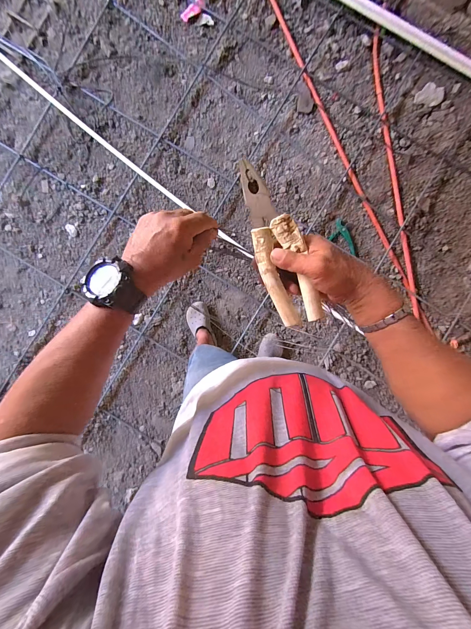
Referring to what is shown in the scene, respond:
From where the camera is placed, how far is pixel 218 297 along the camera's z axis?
1.285 metres

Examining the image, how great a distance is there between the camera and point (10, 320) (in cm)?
124.6

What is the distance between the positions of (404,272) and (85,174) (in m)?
1.536

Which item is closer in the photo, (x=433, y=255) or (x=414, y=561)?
(x=414, y=561)

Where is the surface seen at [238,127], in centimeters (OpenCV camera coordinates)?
(1.4, -85.9, 125.6)

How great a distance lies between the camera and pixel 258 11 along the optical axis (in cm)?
124.1

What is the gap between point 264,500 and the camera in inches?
7.21

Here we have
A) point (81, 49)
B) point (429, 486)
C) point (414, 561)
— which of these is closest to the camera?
point (414, 561)

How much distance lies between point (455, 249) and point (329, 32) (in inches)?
45.76

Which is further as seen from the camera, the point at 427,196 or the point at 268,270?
the point at 427,196

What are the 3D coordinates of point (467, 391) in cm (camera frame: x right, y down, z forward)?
(23.4, 7.8, 27.5)

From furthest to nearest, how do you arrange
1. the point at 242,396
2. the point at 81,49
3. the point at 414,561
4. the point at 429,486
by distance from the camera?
the point at 81,49 → the point at 242,396 → the point at 429,486 → the point at 414,561

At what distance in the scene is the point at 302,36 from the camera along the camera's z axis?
125.0 cm

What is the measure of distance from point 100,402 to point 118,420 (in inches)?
4.51

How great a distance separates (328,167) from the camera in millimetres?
1259

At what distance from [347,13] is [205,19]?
64.9 centimetres

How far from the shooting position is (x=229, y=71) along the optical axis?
124.8 cm

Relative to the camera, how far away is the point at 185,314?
4.188 feet

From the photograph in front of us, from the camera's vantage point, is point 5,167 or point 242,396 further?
point 5,167

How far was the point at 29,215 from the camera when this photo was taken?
1235mm

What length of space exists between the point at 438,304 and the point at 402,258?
29.0cm

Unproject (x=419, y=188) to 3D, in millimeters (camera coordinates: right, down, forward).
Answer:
(872, -596, 1290)

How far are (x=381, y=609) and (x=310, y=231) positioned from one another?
1.271m
